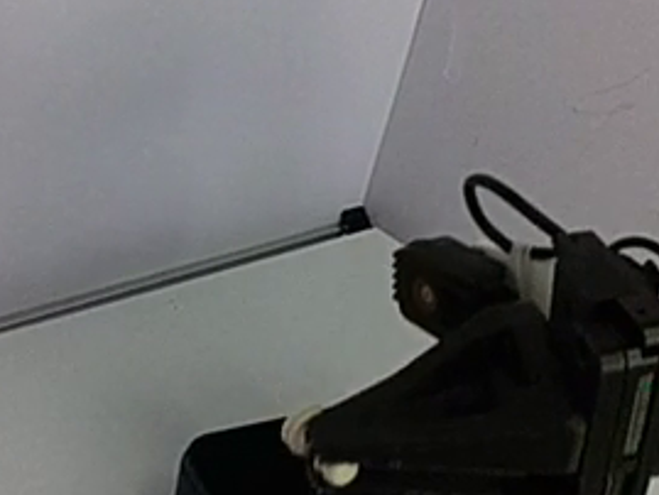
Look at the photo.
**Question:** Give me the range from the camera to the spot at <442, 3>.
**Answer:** 744 mm

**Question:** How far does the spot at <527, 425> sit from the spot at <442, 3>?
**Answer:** 588 mm

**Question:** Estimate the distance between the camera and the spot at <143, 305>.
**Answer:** 614 mm

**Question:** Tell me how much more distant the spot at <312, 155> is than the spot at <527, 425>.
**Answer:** 533 mm

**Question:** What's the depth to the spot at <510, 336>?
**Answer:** 256 mm

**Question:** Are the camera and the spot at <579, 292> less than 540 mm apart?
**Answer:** yes

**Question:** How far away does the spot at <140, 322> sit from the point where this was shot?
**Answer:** 595 mm

